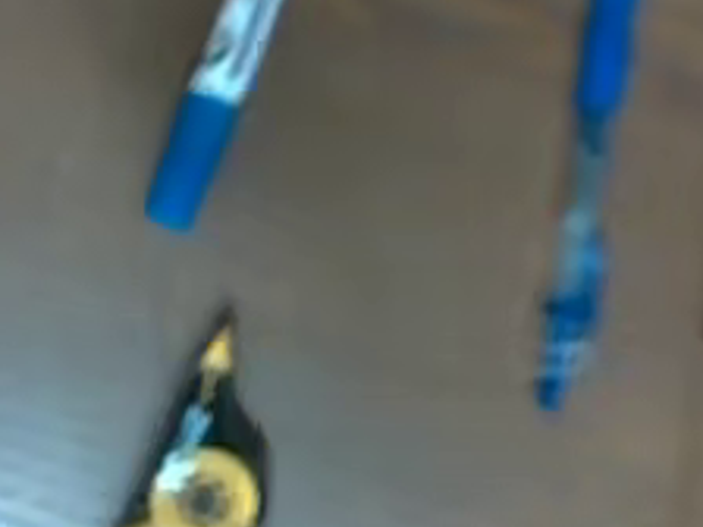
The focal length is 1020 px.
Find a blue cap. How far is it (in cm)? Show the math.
Location: (196, 158)
Endpoints: (165, 223), (215, 101)
Size in the image = sqrt((215 - 165)**2 + (223 - 101)**2) = 132 px
Physical size ~ 3.7 cm
Depth = focal length * physical size / size in the image = 1020 * 3.7 / 132 = 28.6 cm
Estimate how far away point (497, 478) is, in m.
0.300
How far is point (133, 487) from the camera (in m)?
0.294
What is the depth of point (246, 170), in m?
0.295
